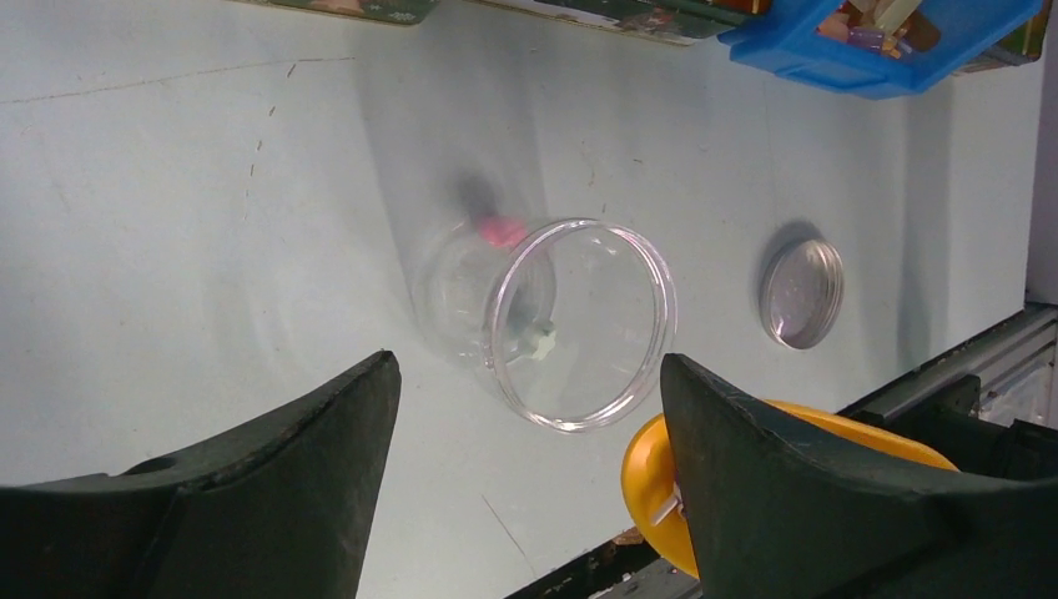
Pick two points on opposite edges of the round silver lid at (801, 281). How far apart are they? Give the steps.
Real size ≈ 8.4 cm
Opposite edges: (801, 242), (801, 348)
Apparent size = 348 − 242 = 106 px
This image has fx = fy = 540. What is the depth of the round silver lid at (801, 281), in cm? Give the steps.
Distance = focal length × real size / apparent size = 540 × 8.4 / 106 = 42.8 cm
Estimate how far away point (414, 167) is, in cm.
26.2
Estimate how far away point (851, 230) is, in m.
0.440
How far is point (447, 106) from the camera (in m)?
0.266
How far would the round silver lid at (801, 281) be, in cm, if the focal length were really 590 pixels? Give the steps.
Distance = focal length × real size / apparent size = 590 × 8.4 / 106 = 46.8 cm
